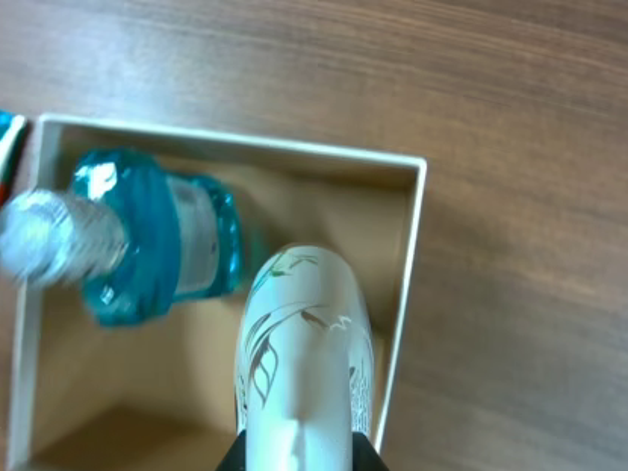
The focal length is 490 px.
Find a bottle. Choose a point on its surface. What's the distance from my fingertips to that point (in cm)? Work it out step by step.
Where the fingertips would meet: pixel (312, 451), depth ≈ 9.5 cm
Bottle: pixel (133, 233), depth ≈ 19.7 cm
Ahead = object depth - fingertip depth = 19.7 - 9.5 = 10.2 cm
Right of the fingertips ≈ -7.2 cm
Down from the fingertips ≈ -5.0 cm
Distance = sqrt(ahead^2 + right^2 + down^2) = sqrt(10.2^2 + (-7.2)^2 + (-5.0)^2) = 13.4 cm
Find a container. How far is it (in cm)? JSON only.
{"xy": [121, 418], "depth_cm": 33.4}
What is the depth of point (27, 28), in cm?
34.0
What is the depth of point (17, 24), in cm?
34.1
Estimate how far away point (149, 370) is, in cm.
34.3
